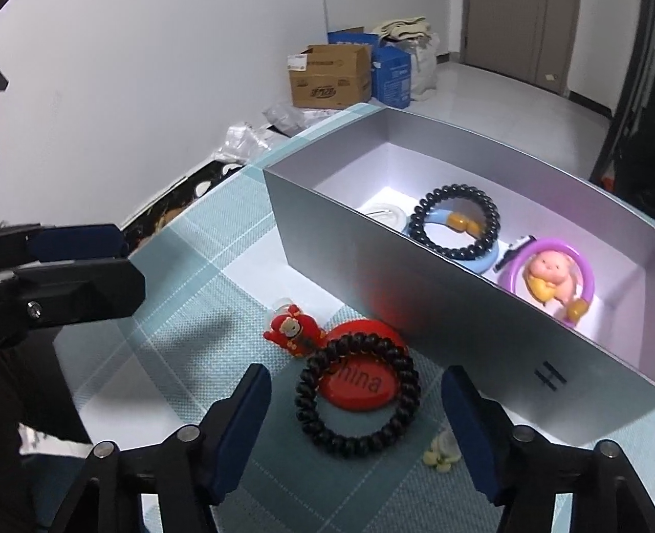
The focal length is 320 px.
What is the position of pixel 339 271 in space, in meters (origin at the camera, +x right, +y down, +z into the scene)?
(0.005, 0.002, 0.141)

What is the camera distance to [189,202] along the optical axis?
0.907 m

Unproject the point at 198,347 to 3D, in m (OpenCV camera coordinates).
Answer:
(-0.067, 0.040, 0.149)

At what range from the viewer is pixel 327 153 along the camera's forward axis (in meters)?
0.160

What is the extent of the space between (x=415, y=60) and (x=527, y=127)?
61.3cm

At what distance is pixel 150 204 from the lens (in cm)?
91.7

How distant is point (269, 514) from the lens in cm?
9.4

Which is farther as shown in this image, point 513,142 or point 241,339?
point 513,142

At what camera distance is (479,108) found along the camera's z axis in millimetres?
1321

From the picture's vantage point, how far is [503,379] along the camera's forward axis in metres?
0.101

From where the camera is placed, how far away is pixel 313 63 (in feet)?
3.062

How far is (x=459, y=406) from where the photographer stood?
0.084 meters

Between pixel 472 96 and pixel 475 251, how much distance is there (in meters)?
1.749

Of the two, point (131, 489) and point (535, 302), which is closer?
point (131, 489)

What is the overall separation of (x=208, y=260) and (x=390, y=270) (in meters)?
0.125

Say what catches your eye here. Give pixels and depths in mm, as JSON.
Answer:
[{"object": "open grey rectangular cardboard box", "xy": [351, 284], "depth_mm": 140}, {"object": "red oval plastic tag", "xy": [367, 374], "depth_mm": 125}, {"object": "small red cartoon figure charm", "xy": [292, 330], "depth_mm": 130}, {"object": "small pale yellow trinket", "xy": [439, 454], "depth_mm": 100}]

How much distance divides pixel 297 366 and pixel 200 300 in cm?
7.1

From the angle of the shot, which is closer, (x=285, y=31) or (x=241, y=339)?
(x=241, y=339)
